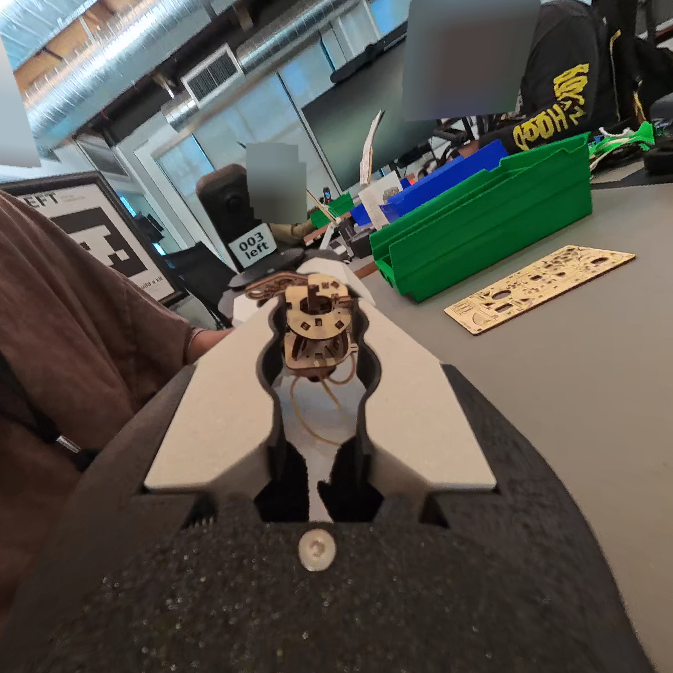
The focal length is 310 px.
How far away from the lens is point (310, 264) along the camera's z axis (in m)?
0.251

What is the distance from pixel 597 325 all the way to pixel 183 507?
0.324 m

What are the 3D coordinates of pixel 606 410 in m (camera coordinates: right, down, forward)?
(0.167, 0.046, 0.204)

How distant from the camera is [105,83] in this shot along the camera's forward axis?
106.02 inches

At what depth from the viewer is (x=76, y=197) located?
59.3 centimetres

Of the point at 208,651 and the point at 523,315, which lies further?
the point at 523,315

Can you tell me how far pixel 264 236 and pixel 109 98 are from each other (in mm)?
3971

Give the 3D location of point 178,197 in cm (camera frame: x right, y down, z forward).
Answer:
(-251.4, -220.0, 486.1)

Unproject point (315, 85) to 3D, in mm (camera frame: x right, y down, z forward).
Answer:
(-313, -3621, 4487)

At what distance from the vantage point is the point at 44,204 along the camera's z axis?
549mm

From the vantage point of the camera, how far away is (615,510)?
16.0 centimetres

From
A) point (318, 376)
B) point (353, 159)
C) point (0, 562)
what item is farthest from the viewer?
point (353, 159)

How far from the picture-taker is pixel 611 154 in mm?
550

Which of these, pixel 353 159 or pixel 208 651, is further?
pixel 353 159

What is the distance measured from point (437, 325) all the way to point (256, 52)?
482.6 cm

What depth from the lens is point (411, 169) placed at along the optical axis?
12.282 ft

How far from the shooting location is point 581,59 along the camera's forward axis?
35.78 inches

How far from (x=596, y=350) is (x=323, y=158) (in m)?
5.381

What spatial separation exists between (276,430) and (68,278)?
406 mm

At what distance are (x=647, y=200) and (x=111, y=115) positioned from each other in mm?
5674

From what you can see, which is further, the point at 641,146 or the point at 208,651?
the point at 641,146

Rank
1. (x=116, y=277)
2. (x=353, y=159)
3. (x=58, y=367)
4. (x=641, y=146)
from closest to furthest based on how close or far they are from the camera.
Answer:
(x=58, y=367) → (x=116, y=277) → (x=641, y=146) → (x=353, y=159)

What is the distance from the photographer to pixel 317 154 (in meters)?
4.836
